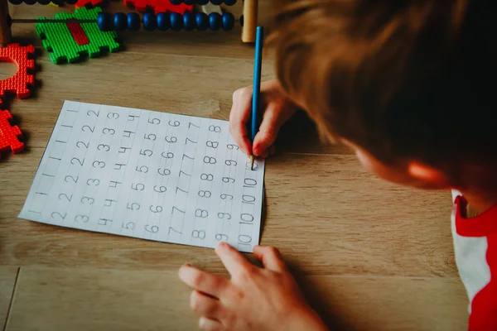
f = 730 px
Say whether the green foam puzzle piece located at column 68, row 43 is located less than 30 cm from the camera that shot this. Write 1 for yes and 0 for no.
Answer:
0
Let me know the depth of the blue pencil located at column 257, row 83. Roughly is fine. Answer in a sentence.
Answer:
The range from the camera to the blue pencil located at column 257, row 83 is 70 cm.
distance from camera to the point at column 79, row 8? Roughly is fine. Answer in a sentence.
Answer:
The depth of the point at column 79, row 8 is 84 cm.
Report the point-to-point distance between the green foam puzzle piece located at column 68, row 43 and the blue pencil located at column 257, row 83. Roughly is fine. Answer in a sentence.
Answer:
The green foam puzzle piece located at column 68, row 43 and the blue pencil located at column 257, row 83 are 24 cm apart.
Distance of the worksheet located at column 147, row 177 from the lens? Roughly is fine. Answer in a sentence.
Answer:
The worksheet located at column 147, row 177 has a depth from the camera of 70 cm.
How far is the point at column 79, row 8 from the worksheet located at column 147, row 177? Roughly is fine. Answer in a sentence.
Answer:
Going straight from the point at column 79, row 8 to the worksheet located at column 147, row 177 covers 26 cm.
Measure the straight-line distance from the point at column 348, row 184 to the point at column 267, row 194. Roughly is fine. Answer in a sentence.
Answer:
The distance separating the point at column 348, row 184 and the point at column 267, row 194 is roughly 8 cm.
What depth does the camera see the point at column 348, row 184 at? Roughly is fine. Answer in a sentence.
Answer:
From the viewpoint of this photo, the point at column 348, row 184 is 72 cm away.
